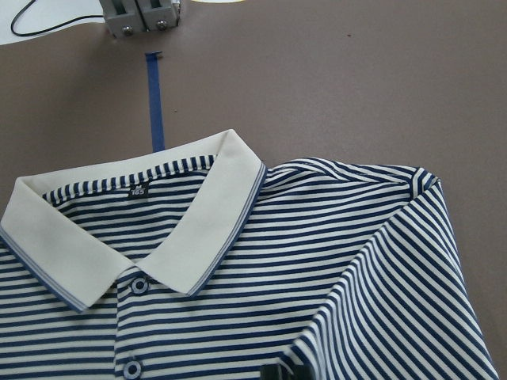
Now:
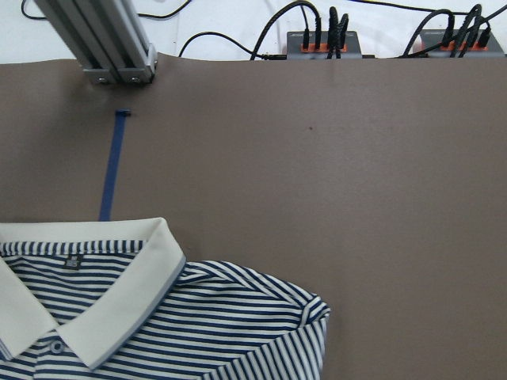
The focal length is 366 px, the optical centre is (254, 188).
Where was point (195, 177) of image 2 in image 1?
[248, 95]
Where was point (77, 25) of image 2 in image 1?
out of view
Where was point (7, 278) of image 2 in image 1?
[62, 225]
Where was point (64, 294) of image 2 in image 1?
[134, 232]
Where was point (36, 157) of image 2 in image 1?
[67, 112]
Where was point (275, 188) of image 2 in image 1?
[335, 88]
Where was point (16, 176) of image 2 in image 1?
[48, 133]
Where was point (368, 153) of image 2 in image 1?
[414, 44]
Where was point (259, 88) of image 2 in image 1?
[287, 13]
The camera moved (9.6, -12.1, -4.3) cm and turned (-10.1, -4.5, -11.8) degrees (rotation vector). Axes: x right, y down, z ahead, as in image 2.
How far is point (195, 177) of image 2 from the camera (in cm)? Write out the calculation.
Match in image 1: (248, 95)
Lens distortion: small
With the camera's turn undone = (248, 95) rotated by (10.1, 4.5, 11.8) degrees = (305, 26)
Disparity in y = 26 − 177 = -151 px
Pixels from centre = 26 − 188 = -162 px
Depth = (focal length × move down − pixels from centre × move ahead) / disparity = (366 × (-12.1) − (-162) × (-4.3)) / (-151) = (-4428.6 − 696.6) / (-151) = -5125.2 / (-151) = 33.9 cm
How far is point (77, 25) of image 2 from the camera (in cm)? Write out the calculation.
Match in image 1: out of view, so can't triangulate
Depth by eye ≈ 30.2 cm
